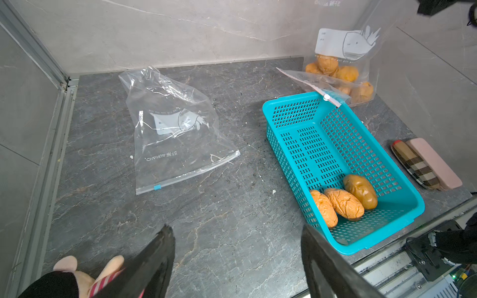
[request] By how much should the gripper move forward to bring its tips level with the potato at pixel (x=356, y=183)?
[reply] 27.0 cm
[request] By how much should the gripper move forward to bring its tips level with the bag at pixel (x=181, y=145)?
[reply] 34.6 cm
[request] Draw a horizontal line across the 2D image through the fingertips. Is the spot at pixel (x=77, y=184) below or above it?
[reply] Above
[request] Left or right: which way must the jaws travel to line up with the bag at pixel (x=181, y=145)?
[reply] Left
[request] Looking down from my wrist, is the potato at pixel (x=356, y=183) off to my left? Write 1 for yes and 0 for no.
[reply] 0
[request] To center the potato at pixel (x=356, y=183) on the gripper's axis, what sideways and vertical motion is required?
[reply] Right 30.1 cm; down 19.0 cm
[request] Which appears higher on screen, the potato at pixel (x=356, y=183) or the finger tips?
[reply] The potato at pixel (x=356, y=183)
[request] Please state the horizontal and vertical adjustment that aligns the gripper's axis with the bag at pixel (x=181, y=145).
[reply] Left 15.6 cm; down 12.7 cm
